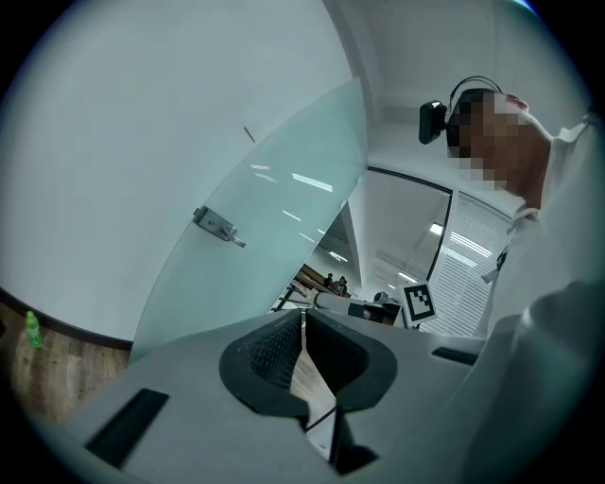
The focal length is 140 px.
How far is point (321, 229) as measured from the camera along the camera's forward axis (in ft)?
3.742

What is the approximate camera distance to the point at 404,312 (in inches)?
6.82

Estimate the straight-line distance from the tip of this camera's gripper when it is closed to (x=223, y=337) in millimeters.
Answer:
70

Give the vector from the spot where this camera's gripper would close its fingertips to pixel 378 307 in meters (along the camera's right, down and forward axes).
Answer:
(0.107, 0.048, 0.079)

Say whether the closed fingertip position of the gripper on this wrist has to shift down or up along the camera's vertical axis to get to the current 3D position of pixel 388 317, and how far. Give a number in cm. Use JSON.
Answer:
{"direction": "down", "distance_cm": 6.2}

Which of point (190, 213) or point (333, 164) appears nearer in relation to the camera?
point (190, 213)

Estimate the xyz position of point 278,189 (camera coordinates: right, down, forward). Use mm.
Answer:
(-115, -246, 658)

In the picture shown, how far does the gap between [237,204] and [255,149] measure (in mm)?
227

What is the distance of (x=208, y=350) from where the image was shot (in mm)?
48

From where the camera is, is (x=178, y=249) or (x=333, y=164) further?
(x=333, y=164)

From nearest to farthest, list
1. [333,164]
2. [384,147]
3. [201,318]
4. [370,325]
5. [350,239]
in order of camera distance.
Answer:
[370,325]
[201,318]
[333,164]
[384,147]
[350,239]

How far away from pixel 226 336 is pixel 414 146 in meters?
1.905

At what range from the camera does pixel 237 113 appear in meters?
0.369

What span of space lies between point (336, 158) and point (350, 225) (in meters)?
1.636

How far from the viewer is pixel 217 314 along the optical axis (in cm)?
68.0

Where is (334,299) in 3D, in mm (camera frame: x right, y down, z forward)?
(50, 93, 214)

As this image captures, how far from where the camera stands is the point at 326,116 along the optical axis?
0.655m

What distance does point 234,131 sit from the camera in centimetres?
39.5

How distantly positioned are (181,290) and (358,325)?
0.700 metres

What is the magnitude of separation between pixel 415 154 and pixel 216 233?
1807mm

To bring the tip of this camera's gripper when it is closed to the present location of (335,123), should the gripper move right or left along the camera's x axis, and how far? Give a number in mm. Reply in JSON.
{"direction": "right", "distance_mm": 194}

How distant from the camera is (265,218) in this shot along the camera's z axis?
0.677m

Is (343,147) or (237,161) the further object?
(343,147)

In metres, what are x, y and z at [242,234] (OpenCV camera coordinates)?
(-0.270, -0.026, 0.615)

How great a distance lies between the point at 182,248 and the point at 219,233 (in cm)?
14.8

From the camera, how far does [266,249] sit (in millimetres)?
772

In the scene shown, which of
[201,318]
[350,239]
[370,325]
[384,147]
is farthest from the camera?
[350,239]
